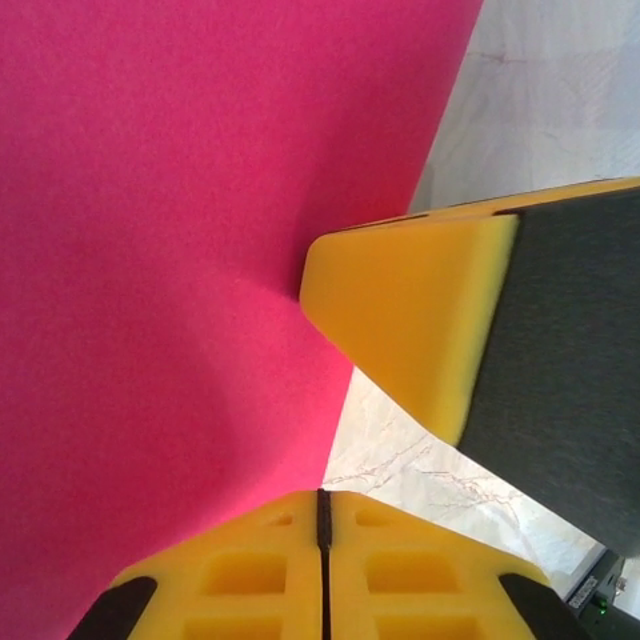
the pink sheet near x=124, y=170 lateral side relative to the gripper	Left
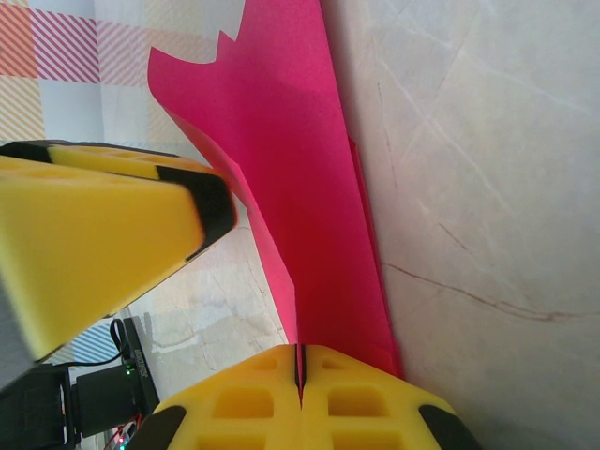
the paper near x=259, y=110 lateral side relative to the gripper	Left
